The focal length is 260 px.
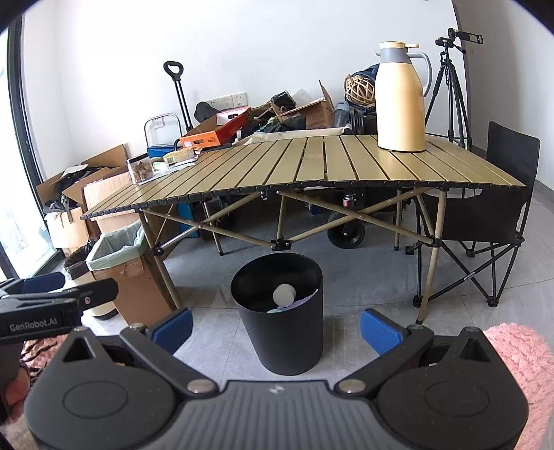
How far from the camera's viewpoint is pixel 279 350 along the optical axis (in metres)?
0.587

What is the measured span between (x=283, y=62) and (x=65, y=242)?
1874mm

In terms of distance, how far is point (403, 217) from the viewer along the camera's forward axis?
1290mm

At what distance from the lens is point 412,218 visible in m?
1.265

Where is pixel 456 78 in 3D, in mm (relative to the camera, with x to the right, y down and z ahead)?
(899, -863, 845)

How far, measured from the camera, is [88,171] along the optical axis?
4.801ft

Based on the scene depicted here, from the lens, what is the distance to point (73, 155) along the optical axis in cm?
159.8

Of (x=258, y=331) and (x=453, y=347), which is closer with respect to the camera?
(x=453, y=347)

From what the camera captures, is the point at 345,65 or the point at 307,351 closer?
the point at 307,351

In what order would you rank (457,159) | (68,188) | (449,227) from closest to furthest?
(457,159) < (449,227) < (68,188)

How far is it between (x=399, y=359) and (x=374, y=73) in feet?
4.790

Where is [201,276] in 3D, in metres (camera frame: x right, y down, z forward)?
(-0.348, 0.124, 1.127)

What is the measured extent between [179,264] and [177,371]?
50.18 inches

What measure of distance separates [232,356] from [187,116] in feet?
4.033

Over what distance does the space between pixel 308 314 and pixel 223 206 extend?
30.31 inches

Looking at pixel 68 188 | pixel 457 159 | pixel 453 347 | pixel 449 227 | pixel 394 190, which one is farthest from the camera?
pixel 68 188

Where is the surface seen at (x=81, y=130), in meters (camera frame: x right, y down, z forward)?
(-1.642, -0.992, 1.498)

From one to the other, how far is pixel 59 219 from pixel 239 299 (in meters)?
1.591

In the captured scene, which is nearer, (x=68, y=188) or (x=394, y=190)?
(x=394, y=190)

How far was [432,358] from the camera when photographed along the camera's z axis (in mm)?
75

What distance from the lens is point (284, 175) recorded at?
0.523 meters

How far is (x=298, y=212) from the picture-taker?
1.526 metres

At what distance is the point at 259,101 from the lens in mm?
1351
